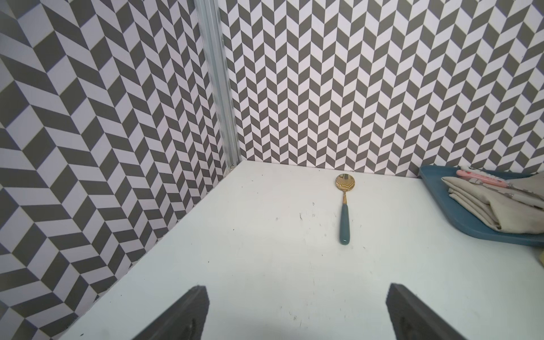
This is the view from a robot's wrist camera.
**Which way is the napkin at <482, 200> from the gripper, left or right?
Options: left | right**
right

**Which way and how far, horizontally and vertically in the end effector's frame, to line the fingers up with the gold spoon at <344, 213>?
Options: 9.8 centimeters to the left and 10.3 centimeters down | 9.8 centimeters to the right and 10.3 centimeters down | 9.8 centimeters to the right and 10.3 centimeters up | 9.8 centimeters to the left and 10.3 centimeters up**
9.8 centimeters to the right and 10.3 centimeters down

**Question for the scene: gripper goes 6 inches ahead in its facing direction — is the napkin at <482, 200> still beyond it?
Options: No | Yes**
Yes

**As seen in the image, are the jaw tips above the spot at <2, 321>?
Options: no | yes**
yes

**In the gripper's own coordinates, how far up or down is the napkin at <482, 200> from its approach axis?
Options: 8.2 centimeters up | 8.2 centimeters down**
8.2 centimeters down

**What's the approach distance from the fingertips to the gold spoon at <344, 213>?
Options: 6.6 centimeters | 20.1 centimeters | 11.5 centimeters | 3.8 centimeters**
20.1 centimeters

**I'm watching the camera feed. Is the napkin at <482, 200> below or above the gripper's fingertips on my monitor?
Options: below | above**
above

